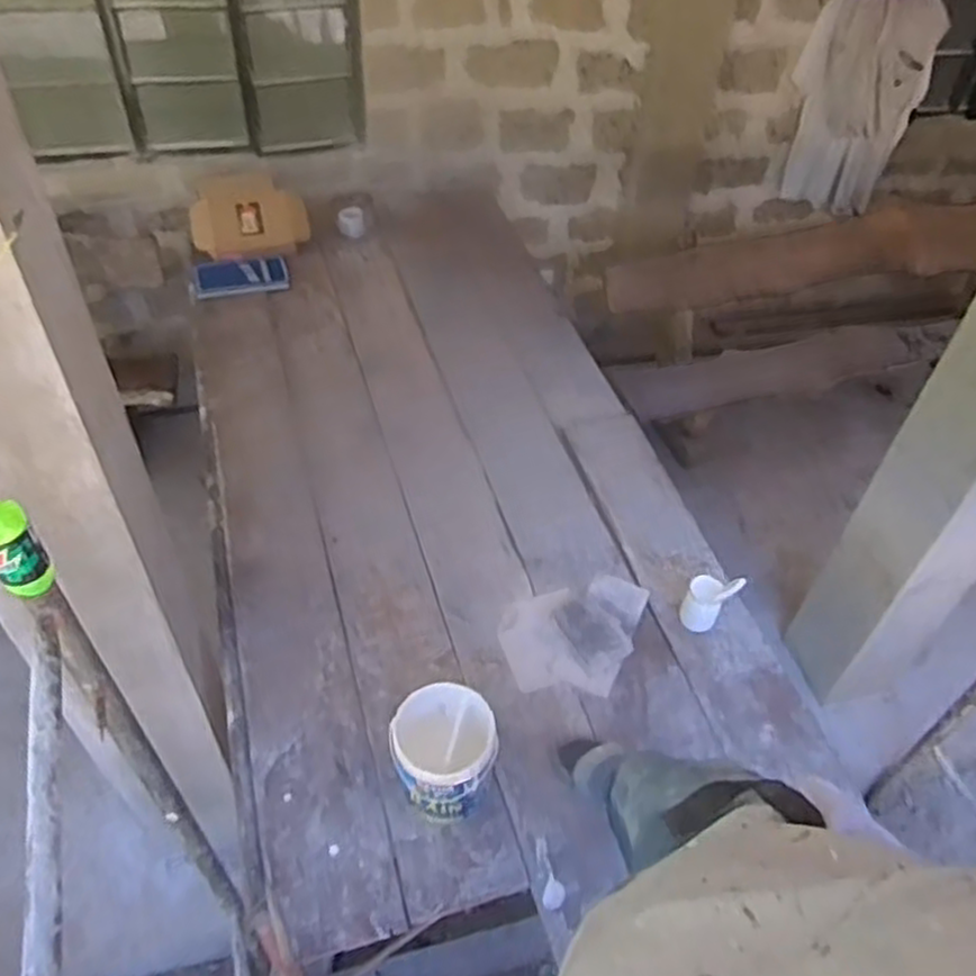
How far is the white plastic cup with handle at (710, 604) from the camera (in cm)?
169.0
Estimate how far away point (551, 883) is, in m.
1.367
